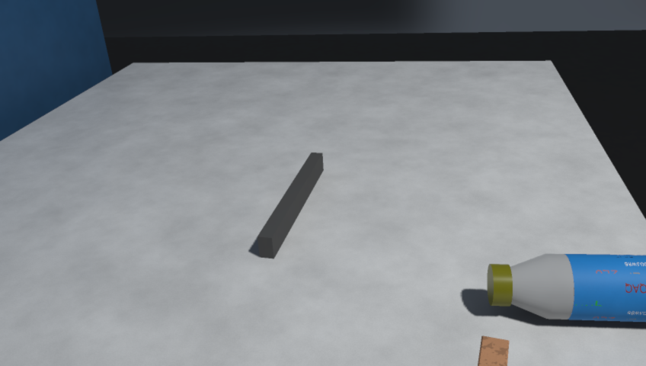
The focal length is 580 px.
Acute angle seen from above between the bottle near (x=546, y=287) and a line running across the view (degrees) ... 6
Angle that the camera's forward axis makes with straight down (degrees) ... 63
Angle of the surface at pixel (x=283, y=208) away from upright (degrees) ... 89
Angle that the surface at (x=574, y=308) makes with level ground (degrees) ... 86
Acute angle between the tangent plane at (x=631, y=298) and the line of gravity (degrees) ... 19
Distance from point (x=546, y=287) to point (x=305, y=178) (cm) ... 27.5
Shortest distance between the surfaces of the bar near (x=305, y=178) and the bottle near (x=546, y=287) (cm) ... 18.0
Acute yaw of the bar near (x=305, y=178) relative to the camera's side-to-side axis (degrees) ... 76
